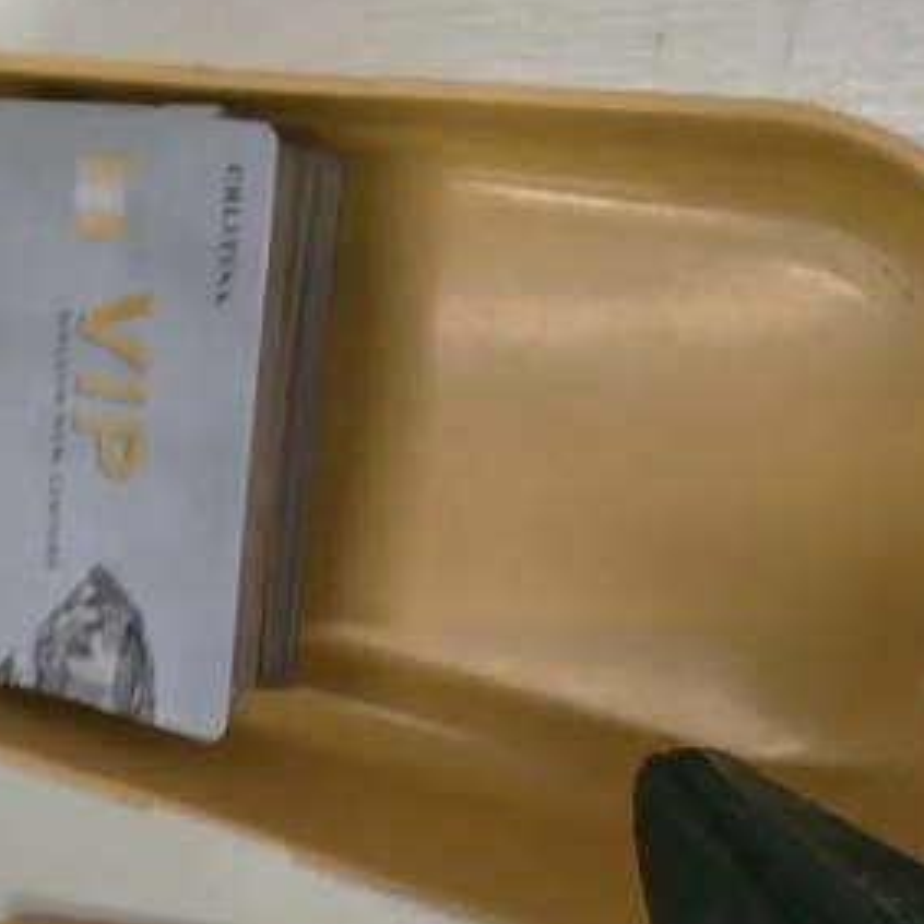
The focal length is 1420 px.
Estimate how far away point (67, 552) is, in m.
0.213
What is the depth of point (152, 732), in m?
0.224
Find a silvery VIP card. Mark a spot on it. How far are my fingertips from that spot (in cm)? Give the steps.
Where the fingertips would meet: pixel (276, 777), depth ≈ 14.9 cm
Silvery VIP card: pixel (83, 208), depth ≈ 20.0 cm
Ahead = object depth - fingertip depth = 20.0 - 14.9 = 5.1 cm
Right of the fingertips ≈ -2.8 cm
Down from the fingertips ≈ -7.4 cm
Distance = √(ahead² + right² + down²) = √(5.1² + (-2.8)² + (-7.4)²) = 9.4 cm
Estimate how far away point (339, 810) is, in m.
0.206
